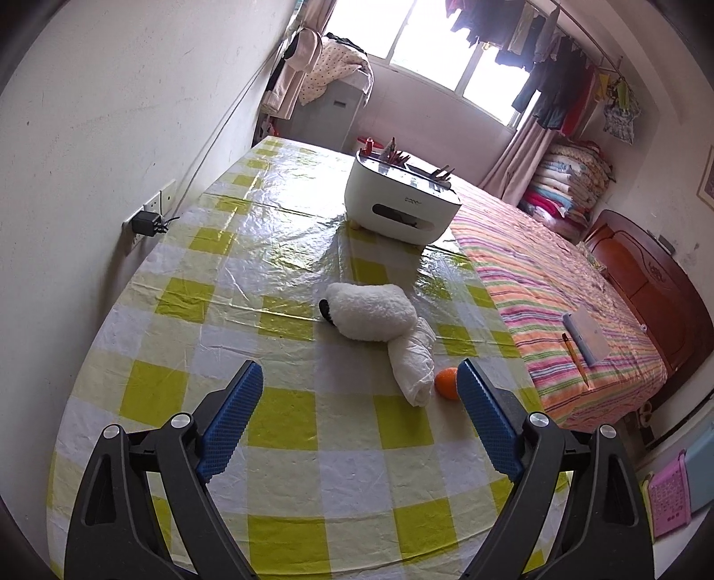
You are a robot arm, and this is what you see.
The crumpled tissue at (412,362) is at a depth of 26.4 centimeters.
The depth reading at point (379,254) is 45.4 centimeters.
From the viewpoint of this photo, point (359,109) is 170.7 centimeters away.
